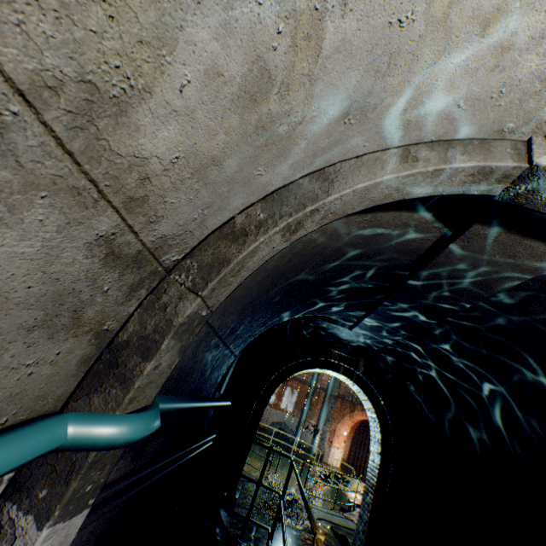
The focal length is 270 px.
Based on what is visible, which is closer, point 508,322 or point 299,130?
point 299,130

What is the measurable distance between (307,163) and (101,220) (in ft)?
3.51

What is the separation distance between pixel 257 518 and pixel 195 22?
9.60 meters

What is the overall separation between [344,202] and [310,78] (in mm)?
694

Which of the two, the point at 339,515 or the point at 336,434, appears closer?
the point at 339,515

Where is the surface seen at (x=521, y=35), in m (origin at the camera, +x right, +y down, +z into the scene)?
(1.10, -1.05, 1.21)

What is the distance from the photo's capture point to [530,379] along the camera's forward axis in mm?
3504

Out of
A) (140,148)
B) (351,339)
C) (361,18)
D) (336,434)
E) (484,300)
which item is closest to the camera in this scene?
(140,148)

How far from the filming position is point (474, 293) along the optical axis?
10.1 feet

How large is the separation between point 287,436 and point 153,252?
22433 mm

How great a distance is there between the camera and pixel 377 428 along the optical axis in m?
7.42

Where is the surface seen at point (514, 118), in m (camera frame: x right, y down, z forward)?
(1.39, -0.89, 1.58)

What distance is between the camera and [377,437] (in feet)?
24.3

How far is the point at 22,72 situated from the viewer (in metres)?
0.53

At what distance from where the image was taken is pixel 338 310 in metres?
5.02

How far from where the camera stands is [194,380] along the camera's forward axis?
2.59 metres

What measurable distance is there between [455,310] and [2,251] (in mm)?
4225

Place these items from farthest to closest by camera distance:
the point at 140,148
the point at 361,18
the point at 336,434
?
the point at 336,434
the point at 361,18
the point at 140,148

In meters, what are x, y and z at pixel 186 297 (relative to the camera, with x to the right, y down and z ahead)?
(-0.40, 0.11, 1.26)

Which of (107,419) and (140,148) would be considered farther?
(107,419)

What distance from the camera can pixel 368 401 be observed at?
7656mm

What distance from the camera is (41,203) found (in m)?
0.68

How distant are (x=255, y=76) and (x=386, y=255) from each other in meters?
2.58
